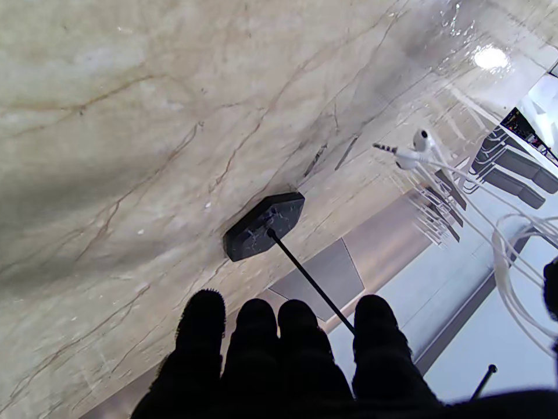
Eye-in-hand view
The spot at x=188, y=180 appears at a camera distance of 21.0 cm.
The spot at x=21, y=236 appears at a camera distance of 16.3 cm.
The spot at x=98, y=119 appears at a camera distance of 14.2 cm.
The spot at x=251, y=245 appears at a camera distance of 32.1 cm.
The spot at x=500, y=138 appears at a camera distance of 111.4 cm.
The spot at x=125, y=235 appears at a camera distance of 21.2 cm.
